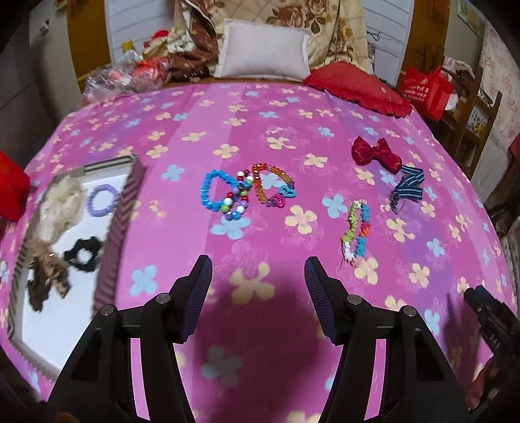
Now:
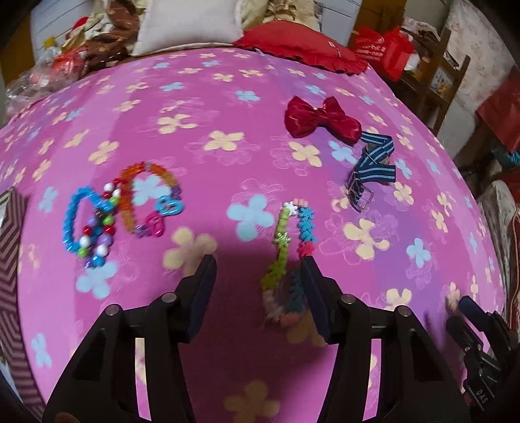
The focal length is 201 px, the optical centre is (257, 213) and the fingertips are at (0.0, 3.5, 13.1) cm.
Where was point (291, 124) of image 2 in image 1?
[356, 156]
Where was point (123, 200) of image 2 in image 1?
[254, 183]
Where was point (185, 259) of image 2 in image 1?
[298, 221]
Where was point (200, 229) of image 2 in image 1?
[306, 207]
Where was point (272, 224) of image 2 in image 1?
[347, 211]
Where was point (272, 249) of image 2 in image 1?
[347, 224]
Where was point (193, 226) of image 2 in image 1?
[302, 205]
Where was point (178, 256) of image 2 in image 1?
[294, 219]
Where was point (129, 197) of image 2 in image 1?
[259, 182]
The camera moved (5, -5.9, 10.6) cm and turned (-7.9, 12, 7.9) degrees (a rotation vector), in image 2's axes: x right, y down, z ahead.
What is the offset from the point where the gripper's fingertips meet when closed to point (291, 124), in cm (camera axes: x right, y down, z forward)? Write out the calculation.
Same point in image 1: (356, 156)
Lens distortion: too large to triangulate
Depth: about 22.1 cm
Right of the camera: about 4.1 cm
Down from the camera: about -10.6 cm
Offset = (right, down, depth) - fingertips = (4.1, -10.6, 22.1) - (0.0, 3.5, 13.1) = (4.1, -14.1, 9.0) cm
Between the fingers? no
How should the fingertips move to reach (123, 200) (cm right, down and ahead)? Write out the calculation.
Same point in image 1: (254, 183)
Lens distortion: too large to triangulate
Depth: about 14.0 cm
Right of the camera: about -11.1 cm
Down from the camera: about -1.0 cm
Offset = (right, down, depth) - fingertips = (-11.1, -1.0, 14.0) - (0.0, 3.5, 13.1) = (-11.1, -4.5, 0.9) cm
Between the fingers? no
